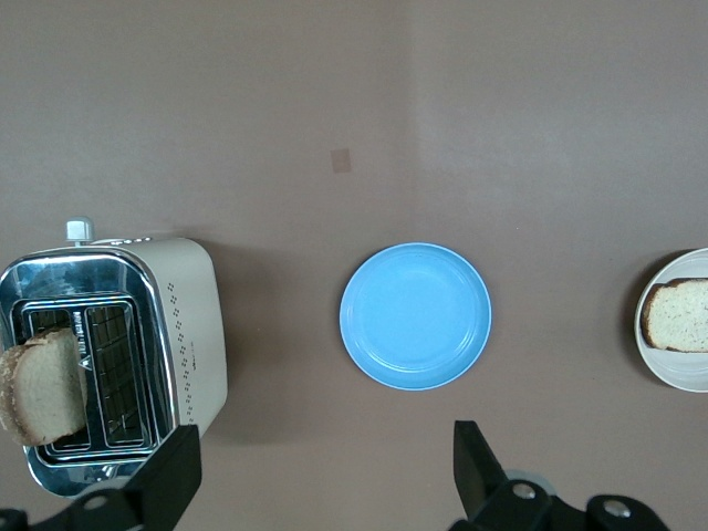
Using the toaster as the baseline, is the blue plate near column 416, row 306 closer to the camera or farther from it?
Farther

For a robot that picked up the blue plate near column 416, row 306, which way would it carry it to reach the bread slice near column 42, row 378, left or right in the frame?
Left

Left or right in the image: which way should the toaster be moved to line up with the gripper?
Right

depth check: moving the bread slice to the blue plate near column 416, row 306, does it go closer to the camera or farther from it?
Farther

